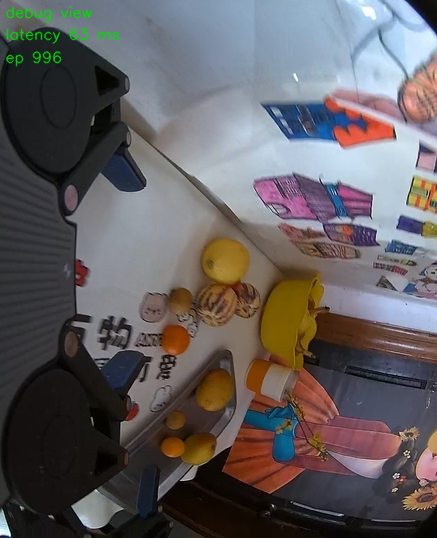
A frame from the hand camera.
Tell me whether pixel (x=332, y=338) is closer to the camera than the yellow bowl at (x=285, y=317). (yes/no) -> No.
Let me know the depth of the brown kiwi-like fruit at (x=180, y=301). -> 0.259m.
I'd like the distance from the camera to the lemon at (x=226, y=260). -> 0.281m.
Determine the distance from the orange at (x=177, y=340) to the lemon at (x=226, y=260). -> 0.103m.
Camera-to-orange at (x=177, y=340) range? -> 0.260m.
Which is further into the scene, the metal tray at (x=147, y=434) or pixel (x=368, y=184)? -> The metal tray at (x=147, y=434).
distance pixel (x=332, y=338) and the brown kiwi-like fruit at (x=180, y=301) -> 0.486m.
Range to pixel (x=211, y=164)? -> 0.186m.
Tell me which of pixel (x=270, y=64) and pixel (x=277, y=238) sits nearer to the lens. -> Pixel (x=270, y=64).
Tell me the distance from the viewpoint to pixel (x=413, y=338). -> 0.436m.
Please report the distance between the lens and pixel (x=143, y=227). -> 0.215m.
